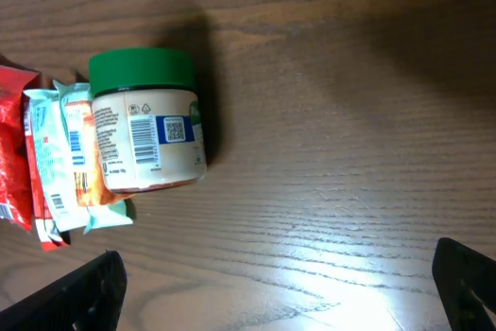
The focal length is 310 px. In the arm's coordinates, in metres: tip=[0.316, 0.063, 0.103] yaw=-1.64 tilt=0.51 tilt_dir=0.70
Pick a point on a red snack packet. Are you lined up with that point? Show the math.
Red snack packet: at (2, 198)
Spot straight below the gripper: (335, 201)
Gap right in the image ≈ -0.313 m
Gap up in the image ≈ -0.018 m
Image right, in the arm's axes = (cos(yaw), sin(yaw)) = (cos(-1.64), sin(-1.64)) = (-0.069, -0.998)
Image up, in the arm's axes = (-sin(yaw), cos(yaw)) = (0.998, -0.069)
Move = gap right * image right + gap up * image up = -0.313 * (-0.069, -0.998) + (-0.018) * (0.998, -0.069) = (0.004, 0.314) m
Target = tip + move = (0.316, 0.063) + (0.004, 0.314) = (0.320, 0.377) m
Distance to move = sqrt(0.004^2 + 0.314^2) = 0.314 m
Lined up (within 0.02 m)? 0.314 >= 0.02, so no
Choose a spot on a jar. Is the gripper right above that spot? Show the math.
Jar: at (146, 113)
Spot straight below the gripper: (335, 201)
Gap right in the image ≈ -0.101 m
Gap up in the image ≈ 0.055 m
Image right, in the arm's axes = (cos(yaw), sin(yaw)) = (cos(-1.64), sin(-1.64)) = (-0.069, -0.998)
Image up, in the arm's axes = (-sin(yaw), cos(yaw)) = (0.998, -0.069)
Move = gap right * image right + gap up * image up = -0.101 * (-0.069, -0.998) + 0.055 * (0.998, -0.069) = (0.062, 0.097) m
Target = tip + move = (0.316, 0.063) + (0.062, 0.097) = (0.378, 0.160) m
Distance to move = sqrt(0.062^2 + 0.097^2) = 0.115 m
Lined up (within 0.02 m)? 0.115 >= 0.02, so no
